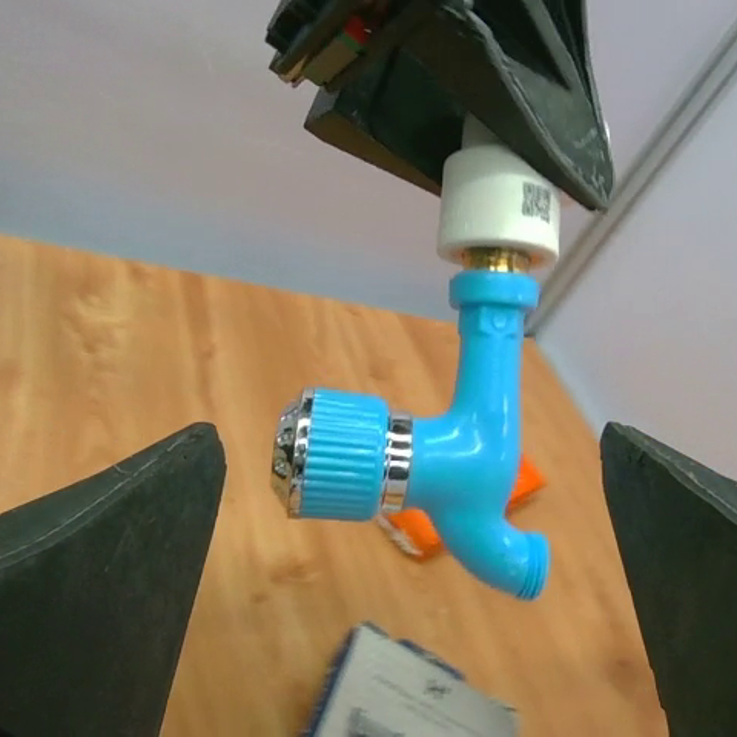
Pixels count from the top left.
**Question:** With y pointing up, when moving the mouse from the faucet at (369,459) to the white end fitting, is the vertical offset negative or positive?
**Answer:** positive

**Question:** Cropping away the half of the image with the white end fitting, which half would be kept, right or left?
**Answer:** left

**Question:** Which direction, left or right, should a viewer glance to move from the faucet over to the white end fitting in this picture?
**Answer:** right

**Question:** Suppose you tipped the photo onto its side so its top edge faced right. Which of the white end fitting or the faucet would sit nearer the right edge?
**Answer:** the white end fitting

